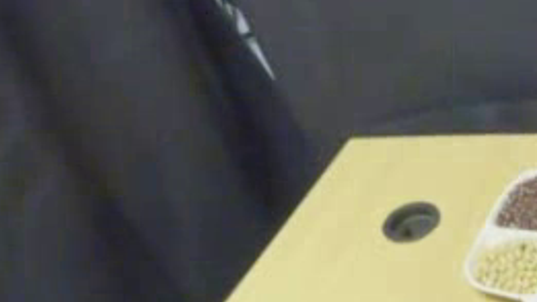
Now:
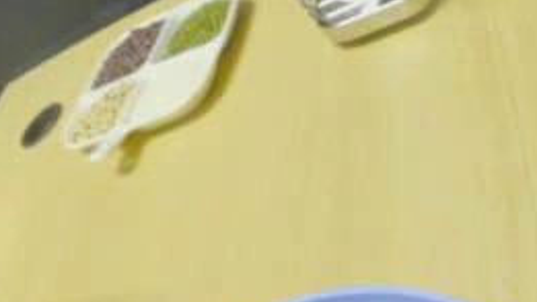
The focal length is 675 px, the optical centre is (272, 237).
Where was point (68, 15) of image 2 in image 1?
[433, 96]
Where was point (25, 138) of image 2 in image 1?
[388, 227]
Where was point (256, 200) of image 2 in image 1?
out of view
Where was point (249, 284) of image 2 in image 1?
out of view
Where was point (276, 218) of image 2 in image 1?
out of view
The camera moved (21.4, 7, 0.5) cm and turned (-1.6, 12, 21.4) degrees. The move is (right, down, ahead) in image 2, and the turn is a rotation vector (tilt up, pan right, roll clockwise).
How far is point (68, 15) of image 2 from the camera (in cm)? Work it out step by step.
Match in image 1: (433, 96)
Lens distortion: too large to triangulate
Depth by eye ≈ 77.1 cm
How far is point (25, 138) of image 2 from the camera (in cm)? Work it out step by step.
Match in image 1: (388, 227)
Lens distortion: too large to triangulate
Depth by eye ≈ 62.5 cm
